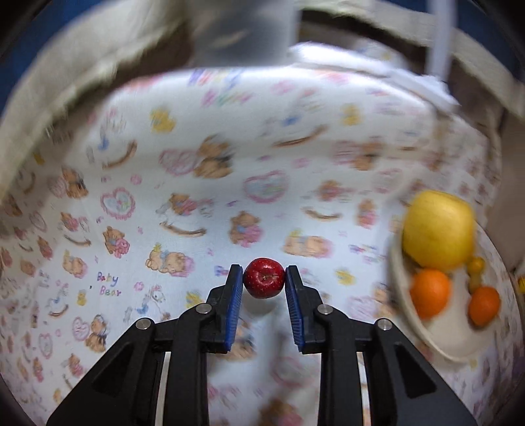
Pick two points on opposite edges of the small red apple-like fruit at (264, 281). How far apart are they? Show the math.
Actual size ≈ 2.6 cm
Opposite edges: (264, 257), (264, 299)
Apparent size = 299 - 257 = 42 px
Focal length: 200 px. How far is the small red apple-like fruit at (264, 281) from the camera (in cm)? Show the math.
Depth = focal length · actual size / apparent size = 200 · 2.6 / 42 = 12.4 cm
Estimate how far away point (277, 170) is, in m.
0.17
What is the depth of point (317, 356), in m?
0.12
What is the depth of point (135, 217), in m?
0.17
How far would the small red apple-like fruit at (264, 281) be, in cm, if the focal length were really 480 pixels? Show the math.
Depth = focal length · actual size / apparent size = 480 · 2.6 / 42 = 29.7 cm
